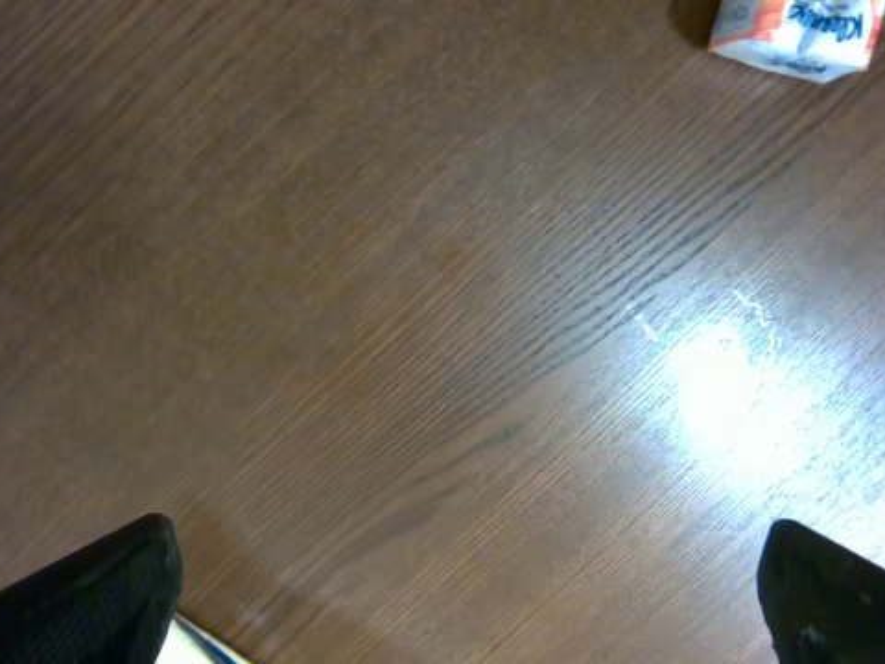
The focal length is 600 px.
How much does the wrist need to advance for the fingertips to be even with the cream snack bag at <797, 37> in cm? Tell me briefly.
About 15.7cm, forward only.

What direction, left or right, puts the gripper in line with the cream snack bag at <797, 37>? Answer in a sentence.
The answer is right.

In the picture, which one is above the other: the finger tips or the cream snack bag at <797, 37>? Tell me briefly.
The cream snack bag at <797, 37> appears above the finger tips in the picture.

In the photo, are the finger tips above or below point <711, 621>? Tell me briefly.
The finger tips appear above point <711, 621> in the photo.

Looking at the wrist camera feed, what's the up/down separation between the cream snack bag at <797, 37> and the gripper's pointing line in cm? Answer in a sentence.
Nudge it 7.8cm up.

